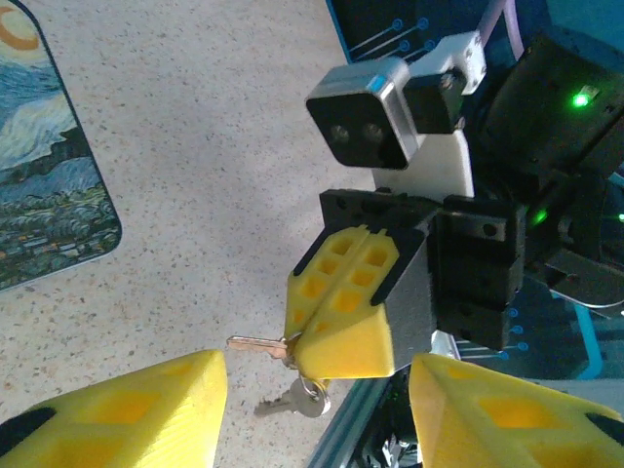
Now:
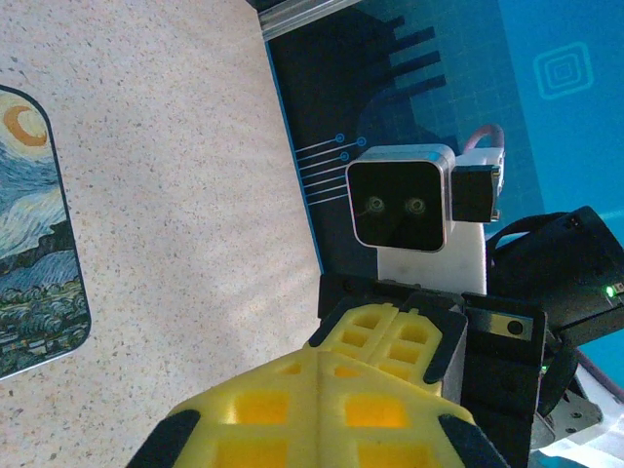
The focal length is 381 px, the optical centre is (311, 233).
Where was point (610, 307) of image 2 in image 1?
moved
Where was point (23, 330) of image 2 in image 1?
[51, 234]
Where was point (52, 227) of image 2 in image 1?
[62, 134]
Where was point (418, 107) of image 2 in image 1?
out of view
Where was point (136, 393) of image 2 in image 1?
[200, 300]
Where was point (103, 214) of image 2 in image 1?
[140, 132]
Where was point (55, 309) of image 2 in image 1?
[80, 214]
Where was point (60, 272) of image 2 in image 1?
[80, 179]
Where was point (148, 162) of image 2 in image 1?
[180, 75]
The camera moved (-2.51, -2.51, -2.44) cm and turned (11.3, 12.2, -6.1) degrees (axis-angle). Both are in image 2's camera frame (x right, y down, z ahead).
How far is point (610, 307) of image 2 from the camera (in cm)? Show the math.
Match in image 1: it moved, so can't triangulate
Estimated depth ≈ 20.1 cm
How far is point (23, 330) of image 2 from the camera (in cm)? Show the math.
Match in image 1: (51, 234)
Lens distortion: small
With the camera's turn undone = (51, 234) rotated by (-11.3, -12.2, 6.1) degrees = (-99, 279)
Disparity in x = -99 − 23 = -122 px
Pixels from centre = -99 − 311 = -410 px
Depth = (focal length × move right − pixels from centre × move ahead) ÷ disparity = (381 × (-2.51) − (-410) × (-2.44)) ÷ (-122) = (-956.31 − 1000.4) ÷ (-122) = -1956.71 ÷ (-122) = 16.0 cm
